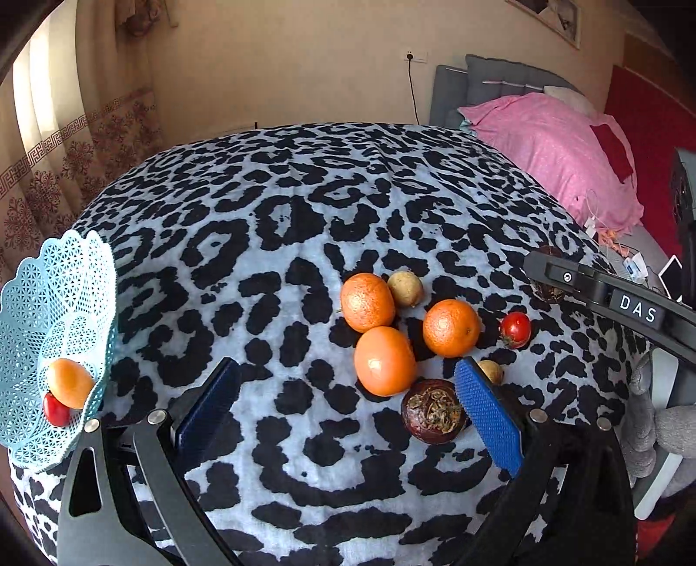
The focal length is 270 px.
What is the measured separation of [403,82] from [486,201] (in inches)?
59.82

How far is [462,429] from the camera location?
0.422ft

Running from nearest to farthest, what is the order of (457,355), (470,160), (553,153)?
(457,355), (470,160), (553,153)

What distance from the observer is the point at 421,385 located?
147 millimetres

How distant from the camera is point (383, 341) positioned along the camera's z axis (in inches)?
5.79

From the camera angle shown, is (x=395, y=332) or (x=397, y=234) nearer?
(x=395, y=332)

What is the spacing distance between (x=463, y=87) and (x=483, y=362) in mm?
1826

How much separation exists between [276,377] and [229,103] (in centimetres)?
159.1

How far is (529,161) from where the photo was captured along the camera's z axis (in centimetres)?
91.2

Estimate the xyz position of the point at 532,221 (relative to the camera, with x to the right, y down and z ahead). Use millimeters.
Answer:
(248, -85, 285)

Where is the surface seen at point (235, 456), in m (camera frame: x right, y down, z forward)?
(-0.065, 0.100, 0.125)

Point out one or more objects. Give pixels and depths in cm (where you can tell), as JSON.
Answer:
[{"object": "pale blue lattice basket", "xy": [39, 305]}, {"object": "pink pillow", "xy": [553, 144], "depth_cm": 77.9}, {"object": "orange fruit", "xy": [69, 383]}, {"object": "small red tomato", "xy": [516, 330], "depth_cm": 16.5}]

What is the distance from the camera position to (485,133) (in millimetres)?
1167

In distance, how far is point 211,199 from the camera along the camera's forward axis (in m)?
0.26

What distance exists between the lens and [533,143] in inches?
34.20

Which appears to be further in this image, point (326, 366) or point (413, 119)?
point (413, 119)

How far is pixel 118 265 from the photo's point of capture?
20.0 cm

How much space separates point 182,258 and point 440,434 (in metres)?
0.25
